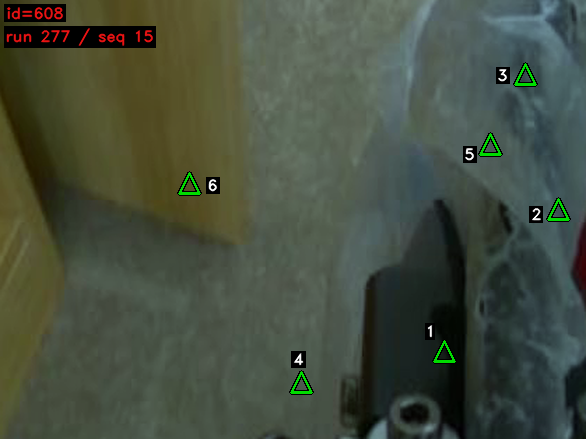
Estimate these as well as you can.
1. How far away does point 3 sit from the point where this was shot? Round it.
4 in
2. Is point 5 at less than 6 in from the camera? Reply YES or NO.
YES
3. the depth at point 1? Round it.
4 in
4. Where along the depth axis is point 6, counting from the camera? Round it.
23 in
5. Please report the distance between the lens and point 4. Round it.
22 in
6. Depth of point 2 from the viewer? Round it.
4 in
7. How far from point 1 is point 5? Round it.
1 in
